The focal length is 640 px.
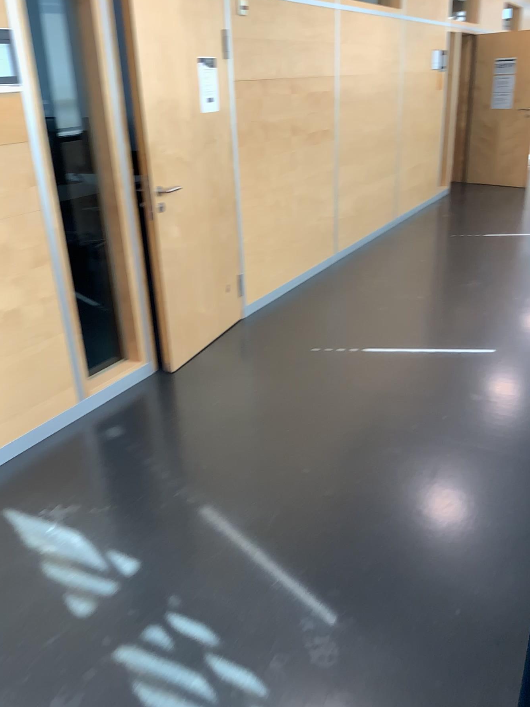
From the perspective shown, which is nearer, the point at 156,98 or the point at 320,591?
the point at 320,591

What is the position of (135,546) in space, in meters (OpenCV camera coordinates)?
(-0.47, 0.71, 2.33)

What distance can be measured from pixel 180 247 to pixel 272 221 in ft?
4.04

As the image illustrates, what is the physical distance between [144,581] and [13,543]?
576 mm

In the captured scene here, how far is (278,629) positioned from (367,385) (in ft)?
5.72

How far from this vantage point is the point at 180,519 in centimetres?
247

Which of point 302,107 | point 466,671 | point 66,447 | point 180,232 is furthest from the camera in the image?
point 302,107

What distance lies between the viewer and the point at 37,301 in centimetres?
293

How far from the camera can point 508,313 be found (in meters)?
4.36

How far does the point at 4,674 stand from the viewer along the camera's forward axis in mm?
1840

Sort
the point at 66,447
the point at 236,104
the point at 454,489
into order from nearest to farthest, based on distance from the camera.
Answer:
the point at 454,489 < the point at 66,447 < the point at 236,104

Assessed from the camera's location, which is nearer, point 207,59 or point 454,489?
point 454,489

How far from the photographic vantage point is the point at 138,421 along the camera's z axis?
3.21 meters

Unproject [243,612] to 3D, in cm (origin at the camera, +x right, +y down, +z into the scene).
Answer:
(-7, 82, 202)

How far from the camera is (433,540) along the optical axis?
2.29m

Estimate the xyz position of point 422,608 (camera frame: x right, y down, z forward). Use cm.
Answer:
(49, 80, 200)

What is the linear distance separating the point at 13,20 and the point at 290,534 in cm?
231

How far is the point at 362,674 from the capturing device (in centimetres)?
179

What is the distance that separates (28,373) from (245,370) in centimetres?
125

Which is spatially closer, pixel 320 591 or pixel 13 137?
pixel 320 591

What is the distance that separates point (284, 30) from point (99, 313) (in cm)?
246

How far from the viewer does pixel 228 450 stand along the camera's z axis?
291 centimetres

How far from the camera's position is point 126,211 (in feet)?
11.1
